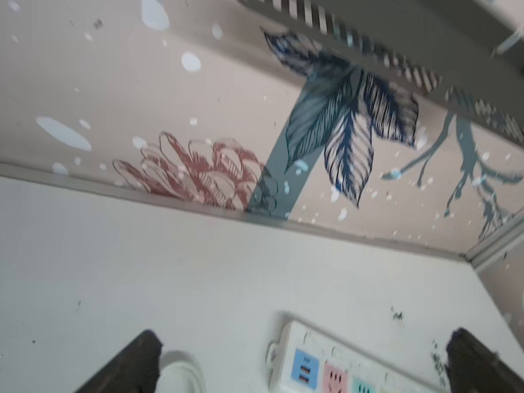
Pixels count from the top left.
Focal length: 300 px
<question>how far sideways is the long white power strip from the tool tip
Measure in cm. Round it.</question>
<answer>Right by 4 cm.</answer>
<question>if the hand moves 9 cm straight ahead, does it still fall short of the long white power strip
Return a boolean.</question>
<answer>True</answer>
